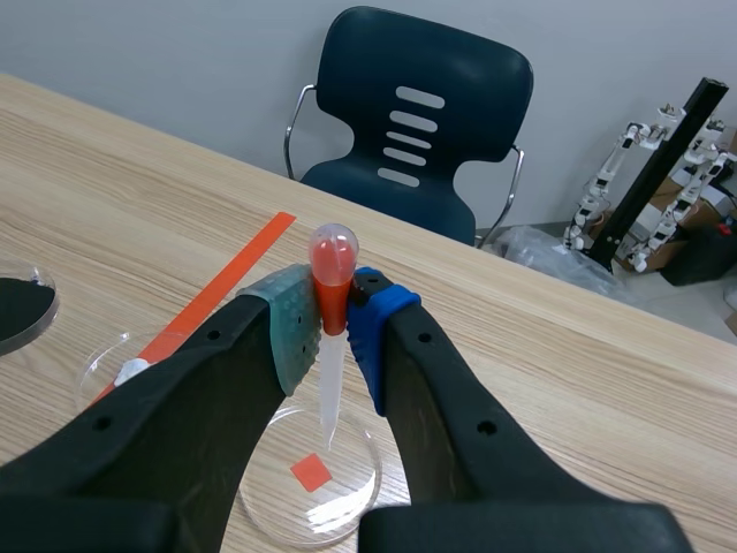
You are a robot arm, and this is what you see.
Question: distance from camera to the spot at 681,292, in cm?
Answer: The spot at 681,292 appears at a camera distance of 178.7 centimeters.

Question: How far is the spot at 530,82 from me, looking through this camera, in cm?
Answer: From the lens, the spot at 530,82 is about 87.6 centimeters away.

Question: Checking: how far is the spot at 28,74 from the spot at 694,322, in cm?
Answer: The spot at 694,322 lies at a distance from the spot at 28,74 of about 216.7 centimeters.

Question: whether the spot at 694,322 is farther from the viewer than the spot at 185,406
Answer: Yes.

Question: Give me the depth of the spot at 28,74. Measure in cm.
Answer: Seen from the camera, the spot at 28,74 lies at a depth of 96.1 centimeters.

Question: How far are the spot at 681,292 and the spot at 185,406 from each other, in cm?
Answer: The Euclidean distance from the spot at 681,292 to the spot at 185,406 measures 212.7 centimeters.

Question: distance camera the spot at 655,141
Measure in cm.
Answer: The camera sees the spot at 655,141 at a depth of 140.3 centimeters.

Question: What's the depth of the spot at 413,168 in this frame, in cm?
Answer: The camera sees the spot at 413,168 at a depth of 110.3 centimeters.

